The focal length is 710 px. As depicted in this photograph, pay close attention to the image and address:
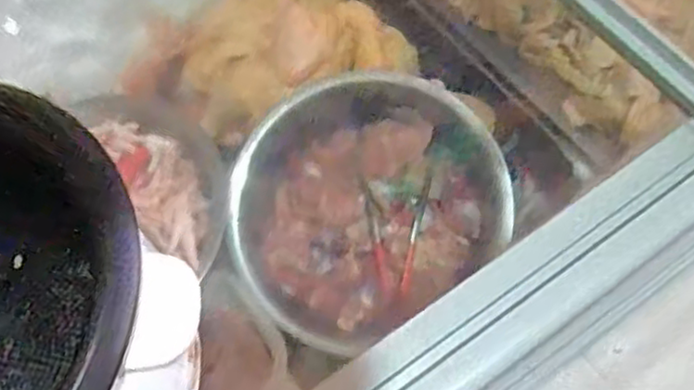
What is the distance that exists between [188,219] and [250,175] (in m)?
0.095

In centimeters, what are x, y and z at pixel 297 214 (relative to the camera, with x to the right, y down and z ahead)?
(-6.3, 2.5, 89.8)

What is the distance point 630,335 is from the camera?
1295 millimetres

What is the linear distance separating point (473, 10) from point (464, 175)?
0.755ft

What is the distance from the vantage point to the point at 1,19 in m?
1.064

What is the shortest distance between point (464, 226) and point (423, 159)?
0.321 ft

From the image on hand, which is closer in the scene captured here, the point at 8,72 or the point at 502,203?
the point at 502,203

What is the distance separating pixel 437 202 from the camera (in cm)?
88.8

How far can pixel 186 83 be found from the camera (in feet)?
3.810

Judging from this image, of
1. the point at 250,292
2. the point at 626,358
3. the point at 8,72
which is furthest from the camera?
the point at 626,358

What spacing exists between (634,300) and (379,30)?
72.7 cm

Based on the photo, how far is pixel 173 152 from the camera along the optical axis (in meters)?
0.897

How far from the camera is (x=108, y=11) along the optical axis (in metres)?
1.154

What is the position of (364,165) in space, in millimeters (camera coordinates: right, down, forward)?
(22, -37, 896)

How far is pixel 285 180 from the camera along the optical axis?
3.003ft

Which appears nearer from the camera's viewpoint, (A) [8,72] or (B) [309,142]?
(B) [309,142]

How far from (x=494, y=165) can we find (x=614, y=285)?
1.866 feet

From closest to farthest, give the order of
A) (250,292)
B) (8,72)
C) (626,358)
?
(250,292)
(8,72)
(626,358)

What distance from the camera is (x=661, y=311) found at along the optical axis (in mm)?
1292

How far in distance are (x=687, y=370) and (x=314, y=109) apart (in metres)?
0.867

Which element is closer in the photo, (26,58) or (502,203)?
(502,203)

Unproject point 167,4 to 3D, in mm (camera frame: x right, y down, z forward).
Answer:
(-302, -321, 1195)

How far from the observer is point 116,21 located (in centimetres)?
117.2
